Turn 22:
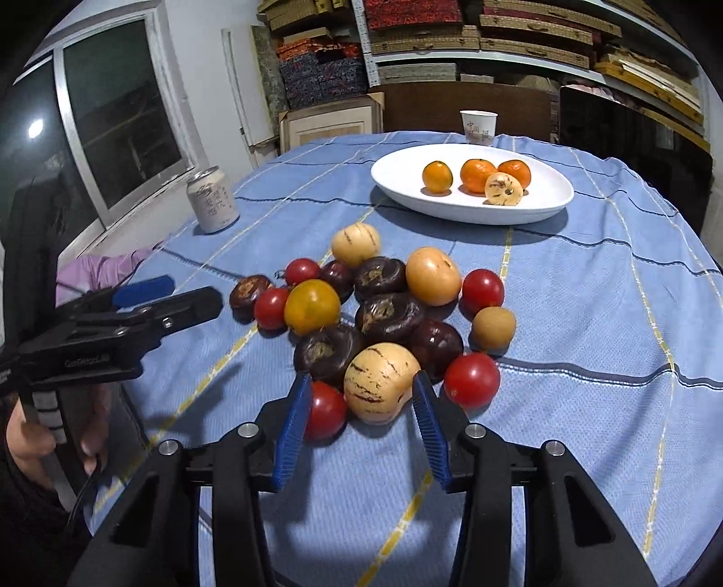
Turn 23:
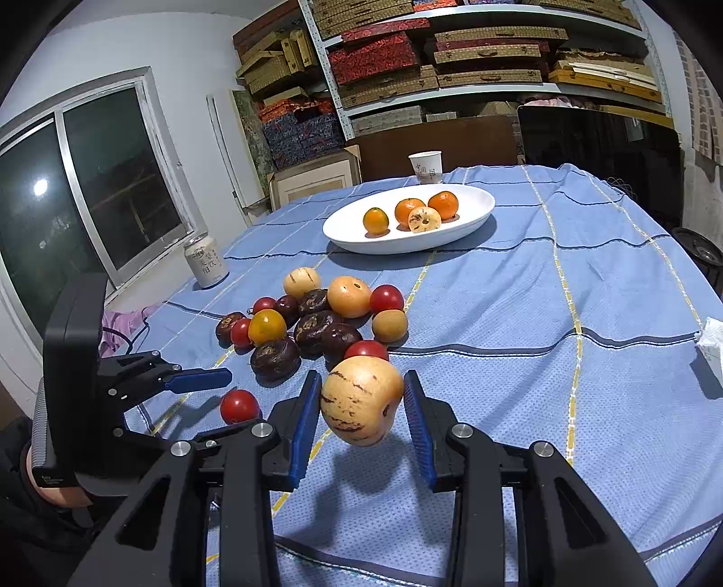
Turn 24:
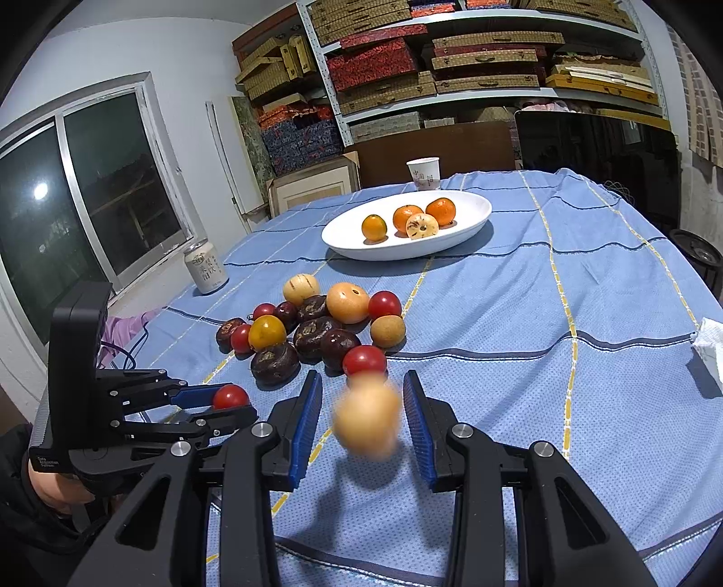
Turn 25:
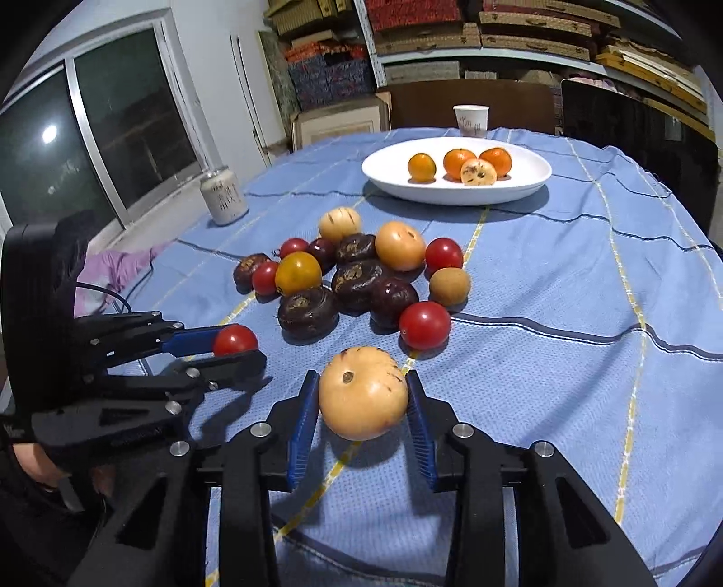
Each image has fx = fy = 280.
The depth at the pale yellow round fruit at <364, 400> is 10.1 centimeters.
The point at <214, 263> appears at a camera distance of 31.6 centimeters.
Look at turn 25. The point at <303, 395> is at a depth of 10.1 centimeters.
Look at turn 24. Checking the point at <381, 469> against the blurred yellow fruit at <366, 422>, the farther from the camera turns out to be the point at <381, 469>.
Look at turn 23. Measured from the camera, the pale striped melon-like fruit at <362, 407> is 10.2 centimeters away.
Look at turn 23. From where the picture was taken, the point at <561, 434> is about 11.5 centimeters away.
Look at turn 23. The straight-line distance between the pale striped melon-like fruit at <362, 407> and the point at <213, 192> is 166.8 centimeters.
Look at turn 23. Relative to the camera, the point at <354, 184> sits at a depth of 140.7 centimeters.
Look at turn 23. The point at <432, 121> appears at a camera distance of 116.1 centimeters.
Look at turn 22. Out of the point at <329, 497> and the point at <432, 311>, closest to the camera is the point at <329, 497>.
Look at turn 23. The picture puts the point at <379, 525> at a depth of 10.7 centimeters.
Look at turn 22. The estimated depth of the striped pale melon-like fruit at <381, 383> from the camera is 11.9 centimeters.
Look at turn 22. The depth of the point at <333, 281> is 19.9 centimeters.
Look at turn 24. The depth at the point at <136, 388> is 15.5 centimeters.
